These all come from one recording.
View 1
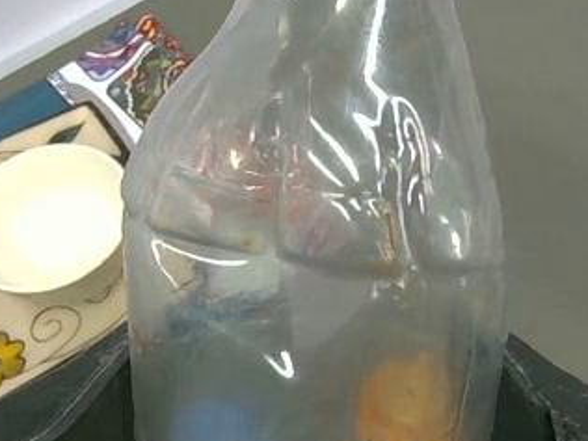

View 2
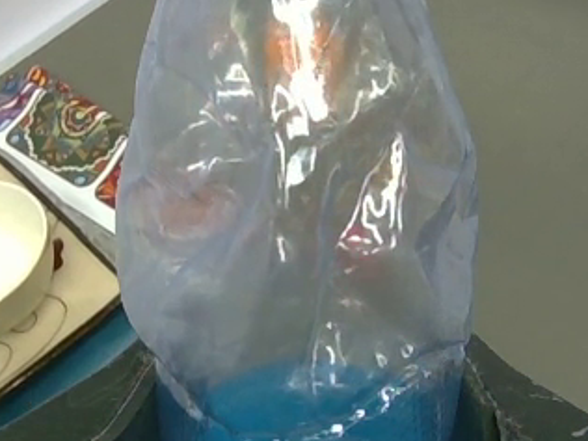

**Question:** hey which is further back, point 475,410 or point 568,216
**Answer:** point 568,216

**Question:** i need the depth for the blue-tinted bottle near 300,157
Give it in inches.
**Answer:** 3.5 inches

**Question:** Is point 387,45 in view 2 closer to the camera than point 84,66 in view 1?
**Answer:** yes

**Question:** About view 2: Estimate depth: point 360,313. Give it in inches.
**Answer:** 3.6 inches

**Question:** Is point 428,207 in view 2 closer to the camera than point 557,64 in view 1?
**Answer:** yes

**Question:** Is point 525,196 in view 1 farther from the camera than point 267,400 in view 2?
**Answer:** yes

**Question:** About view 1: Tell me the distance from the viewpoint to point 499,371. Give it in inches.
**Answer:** 4.2 inches

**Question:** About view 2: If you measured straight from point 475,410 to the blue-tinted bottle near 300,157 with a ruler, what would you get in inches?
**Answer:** 1.6 inches

